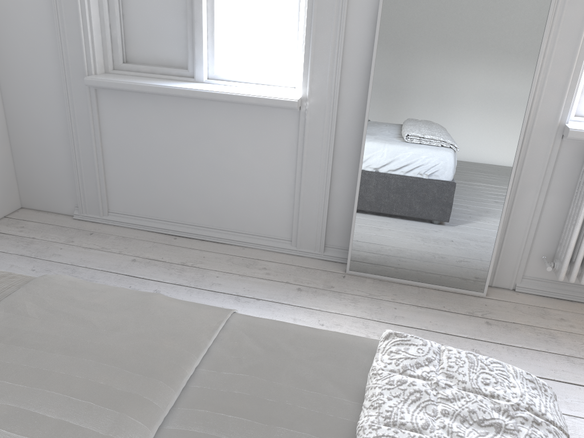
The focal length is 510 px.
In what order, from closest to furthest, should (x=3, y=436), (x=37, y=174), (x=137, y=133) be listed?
(x=3, y=436)
(x=137, y=133)
(x=37, y=174)

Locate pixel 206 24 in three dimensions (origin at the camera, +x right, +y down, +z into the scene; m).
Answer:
(-0.41, -0.92, 2.42)

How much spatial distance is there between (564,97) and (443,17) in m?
0.60

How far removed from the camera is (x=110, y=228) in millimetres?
2824

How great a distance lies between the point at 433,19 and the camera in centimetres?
206

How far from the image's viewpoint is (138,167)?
2716mm

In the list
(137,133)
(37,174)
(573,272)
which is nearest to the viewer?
(573,272)

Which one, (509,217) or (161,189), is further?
(161,189)

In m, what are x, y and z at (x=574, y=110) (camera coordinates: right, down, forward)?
(1.22, -0.46, 2.18)

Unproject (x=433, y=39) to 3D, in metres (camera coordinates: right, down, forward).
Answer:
(0.59, -0.73, 2.09)

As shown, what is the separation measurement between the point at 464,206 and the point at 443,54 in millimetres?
672

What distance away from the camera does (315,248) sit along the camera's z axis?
2637 mm

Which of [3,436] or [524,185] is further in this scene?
[524,185]

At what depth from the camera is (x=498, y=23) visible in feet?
6.62

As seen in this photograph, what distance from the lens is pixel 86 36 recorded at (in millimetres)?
2473

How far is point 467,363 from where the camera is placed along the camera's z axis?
3.43 feet

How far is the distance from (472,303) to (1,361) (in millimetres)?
1957

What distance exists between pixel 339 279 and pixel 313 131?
2.38ft

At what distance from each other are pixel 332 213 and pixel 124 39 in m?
1.40

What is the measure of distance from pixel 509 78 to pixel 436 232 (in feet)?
2.40

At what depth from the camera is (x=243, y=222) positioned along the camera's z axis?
2.70 meters

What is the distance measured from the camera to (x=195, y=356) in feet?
3.52

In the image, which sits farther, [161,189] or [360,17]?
[161,189]
